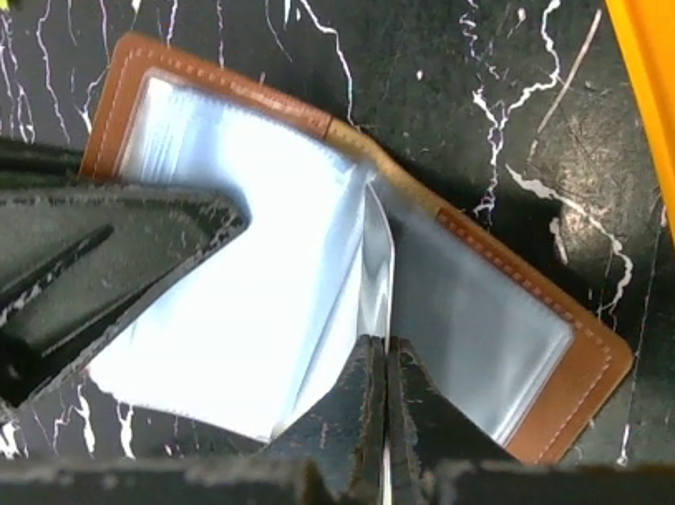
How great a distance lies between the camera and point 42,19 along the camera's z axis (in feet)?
0.887

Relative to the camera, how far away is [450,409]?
9.8 centimetres

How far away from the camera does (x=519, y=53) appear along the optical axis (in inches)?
5.79

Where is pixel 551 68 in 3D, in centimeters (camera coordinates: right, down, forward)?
(4.8, -4.1, 14.3)

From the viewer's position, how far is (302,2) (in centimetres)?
18.4

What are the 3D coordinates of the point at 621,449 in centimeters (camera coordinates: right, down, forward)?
(6.8, 4.7, 14.9)

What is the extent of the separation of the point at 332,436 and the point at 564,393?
0.269 feet

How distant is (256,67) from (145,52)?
0.037 m

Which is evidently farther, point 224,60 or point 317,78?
point 224,60

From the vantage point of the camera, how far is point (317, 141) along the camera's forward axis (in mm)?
179

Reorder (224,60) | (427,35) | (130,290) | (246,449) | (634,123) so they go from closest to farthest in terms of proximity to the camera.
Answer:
(634,123) → (427,35) → (130,290) → (224,60) → (246,449)

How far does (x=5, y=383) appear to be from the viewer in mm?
176

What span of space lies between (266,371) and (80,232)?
66 mm

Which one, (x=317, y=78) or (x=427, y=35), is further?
(x=317, y=78)

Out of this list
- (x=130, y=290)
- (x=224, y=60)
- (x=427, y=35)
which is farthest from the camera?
(x=224, y=60)

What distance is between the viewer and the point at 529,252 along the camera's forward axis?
0.155 meters

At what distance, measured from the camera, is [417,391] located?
4.24 inches

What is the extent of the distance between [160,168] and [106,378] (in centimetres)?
6.8

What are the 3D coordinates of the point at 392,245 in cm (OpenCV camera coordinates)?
(1.4, -0.2, 16.5)

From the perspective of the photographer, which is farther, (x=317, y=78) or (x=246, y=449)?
(x=246, y=449)

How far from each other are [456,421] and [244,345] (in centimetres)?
11.3

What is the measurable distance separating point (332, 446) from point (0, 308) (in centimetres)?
11.9

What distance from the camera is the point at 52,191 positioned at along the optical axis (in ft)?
0.544
